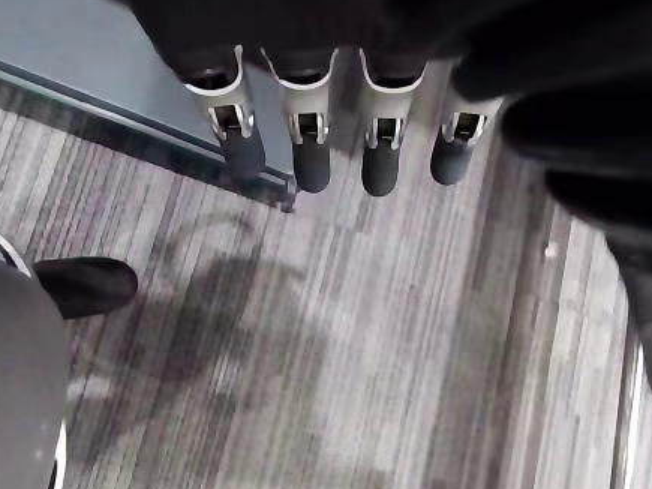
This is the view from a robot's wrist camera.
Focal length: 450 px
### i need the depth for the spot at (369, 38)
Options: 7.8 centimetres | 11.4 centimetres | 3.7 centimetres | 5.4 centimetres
7.8 centimetres

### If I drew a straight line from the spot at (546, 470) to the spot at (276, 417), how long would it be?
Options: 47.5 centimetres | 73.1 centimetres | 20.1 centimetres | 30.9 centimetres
47.5 centimetres

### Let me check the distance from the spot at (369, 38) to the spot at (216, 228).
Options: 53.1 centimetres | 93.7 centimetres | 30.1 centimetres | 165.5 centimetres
53.1 centimetres

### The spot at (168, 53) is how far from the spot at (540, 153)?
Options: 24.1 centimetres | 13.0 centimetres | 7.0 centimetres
7.0 centimetres

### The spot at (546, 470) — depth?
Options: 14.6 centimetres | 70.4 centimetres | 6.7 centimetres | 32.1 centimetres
70.4 centimetres

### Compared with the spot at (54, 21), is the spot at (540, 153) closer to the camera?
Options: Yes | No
Yes

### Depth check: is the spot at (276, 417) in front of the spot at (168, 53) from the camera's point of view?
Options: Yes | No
No

